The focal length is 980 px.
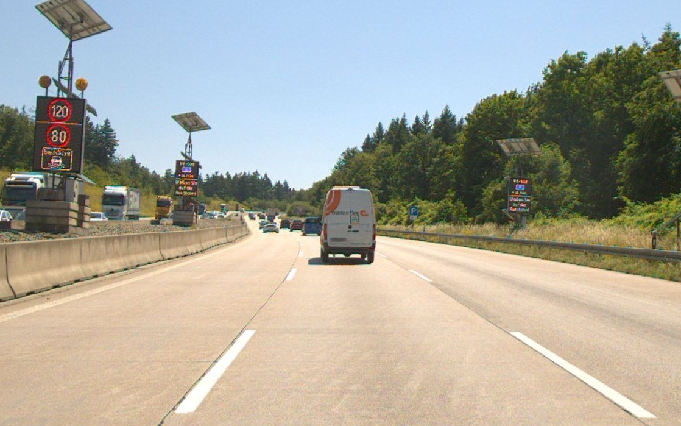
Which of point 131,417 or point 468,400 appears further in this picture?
point 468,400

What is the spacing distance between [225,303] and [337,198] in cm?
1638

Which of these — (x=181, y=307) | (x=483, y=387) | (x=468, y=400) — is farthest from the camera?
(x=181, y=307)

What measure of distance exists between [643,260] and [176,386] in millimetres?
23987

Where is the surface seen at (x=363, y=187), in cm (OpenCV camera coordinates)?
(90, -94, 3841)

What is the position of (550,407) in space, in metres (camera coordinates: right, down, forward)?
(1.74, 1.54, 8.11)

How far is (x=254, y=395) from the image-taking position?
8733mm

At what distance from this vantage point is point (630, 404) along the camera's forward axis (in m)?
8.31

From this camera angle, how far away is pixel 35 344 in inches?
489

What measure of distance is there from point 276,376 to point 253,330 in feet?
13.3

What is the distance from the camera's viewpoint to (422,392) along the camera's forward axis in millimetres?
8931

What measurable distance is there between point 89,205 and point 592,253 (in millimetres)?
18916

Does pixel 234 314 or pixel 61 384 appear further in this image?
pixel 234 314

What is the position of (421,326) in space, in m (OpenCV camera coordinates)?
(1.20, 1.60, 14.44)

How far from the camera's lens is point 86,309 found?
1702cm

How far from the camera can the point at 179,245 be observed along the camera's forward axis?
41024 mm

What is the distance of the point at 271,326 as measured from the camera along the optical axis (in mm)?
14543

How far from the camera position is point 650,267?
29.5 m

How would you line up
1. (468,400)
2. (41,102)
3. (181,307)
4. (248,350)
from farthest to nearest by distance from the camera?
(41,102) > (181,307) > (248,350) > (468,400)

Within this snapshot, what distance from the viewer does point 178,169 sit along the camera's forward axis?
59.3m

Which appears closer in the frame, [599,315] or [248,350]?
[248,350]

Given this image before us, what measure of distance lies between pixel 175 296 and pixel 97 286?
167 inches

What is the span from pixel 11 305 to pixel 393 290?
831 cm
